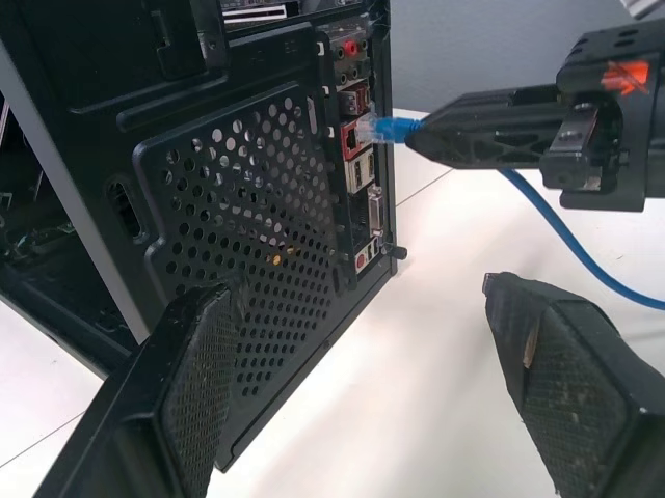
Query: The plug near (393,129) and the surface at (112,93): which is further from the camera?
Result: the plug near (393,129)
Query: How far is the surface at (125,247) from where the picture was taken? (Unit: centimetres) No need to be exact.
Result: 14 centimeters
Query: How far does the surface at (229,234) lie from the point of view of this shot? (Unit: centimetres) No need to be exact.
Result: 17 centimeters
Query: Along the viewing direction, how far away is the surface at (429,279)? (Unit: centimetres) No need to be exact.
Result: 31 centimeters
